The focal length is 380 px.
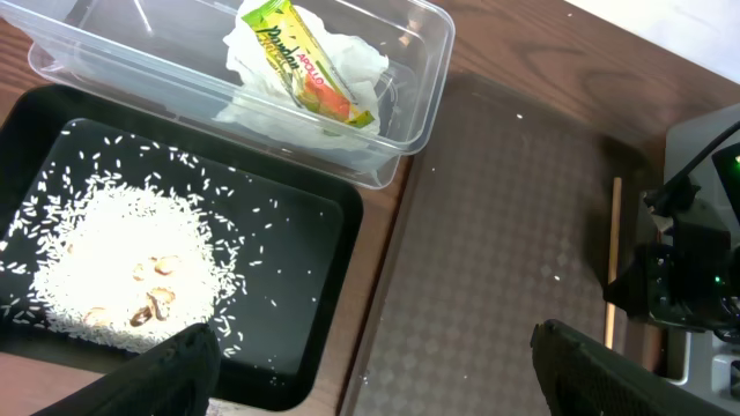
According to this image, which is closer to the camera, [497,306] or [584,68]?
[497,306]

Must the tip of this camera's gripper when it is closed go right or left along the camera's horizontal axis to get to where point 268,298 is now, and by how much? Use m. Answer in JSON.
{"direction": "left", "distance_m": 0.089}

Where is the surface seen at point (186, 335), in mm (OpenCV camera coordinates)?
(-43, 29, 86)

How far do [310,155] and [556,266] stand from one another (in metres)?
0.28

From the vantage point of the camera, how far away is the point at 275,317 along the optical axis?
323 millimetres

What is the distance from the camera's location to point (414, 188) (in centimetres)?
37.9

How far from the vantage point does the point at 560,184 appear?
42.4 cm

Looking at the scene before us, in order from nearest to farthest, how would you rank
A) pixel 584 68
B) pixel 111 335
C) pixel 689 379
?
pixel 111 335, pixel 689 379, pixel 584 68

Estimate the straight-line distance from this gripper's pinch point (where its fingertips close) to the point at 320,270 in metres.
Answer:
0.25

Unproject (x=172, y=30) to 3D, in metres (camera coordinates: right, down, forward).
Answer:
(-0.190, -0.169, 0.353)

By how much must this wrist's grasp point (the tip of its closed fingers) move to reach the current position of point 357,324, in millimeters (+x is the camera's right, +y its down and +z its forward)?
(-13, 71, 245)

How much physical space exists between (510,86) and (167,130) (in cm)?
36.4

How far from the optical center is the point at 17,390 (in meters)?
0.27

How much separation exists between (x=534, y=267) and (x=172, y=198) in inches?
14.08

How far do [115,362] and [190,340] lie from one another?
10.45 inches

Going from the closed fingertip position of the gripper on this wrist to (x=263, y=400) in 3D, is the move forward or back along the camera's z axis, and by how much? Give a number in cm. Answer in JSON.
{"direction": "forward", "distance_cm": 19.6}

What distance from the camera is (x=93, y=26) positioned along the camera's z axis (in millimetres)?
337

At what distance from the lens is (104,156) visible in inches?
12.41

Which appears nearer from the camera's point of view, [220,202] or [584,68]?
[220,202]

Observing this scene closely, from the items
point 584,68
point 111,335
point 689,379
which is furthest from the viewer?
point 584,68

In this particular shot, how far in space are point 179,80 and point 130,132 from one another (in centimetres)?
11.0

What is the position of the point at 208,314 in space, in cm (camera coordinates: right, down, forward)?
(-13.6, 8.8, 31.0)

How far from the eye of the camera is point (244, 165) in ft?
1.11

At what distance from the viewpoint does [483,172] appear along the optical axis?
1.321ft

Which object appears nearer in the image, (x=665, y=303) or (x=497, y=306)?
(x=665, y=303)

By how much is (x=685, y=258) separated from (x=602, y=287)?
11.5 centimetres

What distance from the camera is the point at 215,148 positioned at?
330 mm
